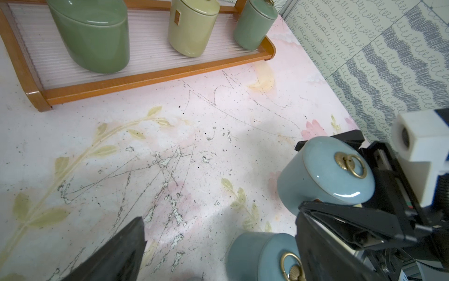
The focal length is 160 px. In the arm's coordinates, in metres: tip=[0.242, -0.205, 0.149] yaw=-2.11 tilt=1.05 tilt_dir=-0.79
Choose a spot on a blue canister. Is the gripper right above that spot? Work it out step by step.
Blue canister: at (328, 174)
Where the gripper would land: (179, 231)
Gap right in the image ≈ 0.126 m
Gap up in the image ≈ 0.047 m
Image right, in the arm's axes = (cos(yaw), sin(yaw)) = (cos(-2.11), sin(-2.11)) = (-0.513, -0.858)
Image up, in the arm's axes = (-sin(yaw), cos(yaw)) = (0.858, -0.513)
Move = gap right · image right + gap up · image up = 0.126 · (-0.513, -0.858) + 0.047 · (0.858, -0.513) = (-0.024, -0.132) m
New position = tip + move = (0.242, -0.205) + (-0.024, -0.132) = (0.218, -0.337) m
Length of the move = √((-0.024)² + (-0.132)²) = 0.134 m
Lined up (within 0.02 m)? 0.134 ≥ 0.02, so no
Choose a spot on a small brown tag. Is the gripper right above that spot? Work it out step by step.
Small brown tag: at (176, 14)
Where the gripper would land: (179, 231)
Gap right in the image ≈ -0.059 m
Gap up in the image ≈ 0.290 m
Image right, in the arm's axes = (cos(yaw), sin(yaw)) = (cos(-2.11), sin(-2.11)) = (-0.513, -0.858)
Image up, in the arm's axes = (-sin(yaw), cos(yaw)) = (0.858, -0.513)
Move = gap right · image right + gap up · image up = -0.059 · (-0.513, -0.858) + 0.290 · (0.858, -0.513) = (0.279, -0.098) m
New position = tip + move = (0.242, -0.205) + (0.279, -0.098) = (0.521, -0.303) m
Length of the move = √(0.279² + (-0.098)²) = 0.296 m
Lined up (within 0.02 m)? 0.296 ≥ 0.02, so no
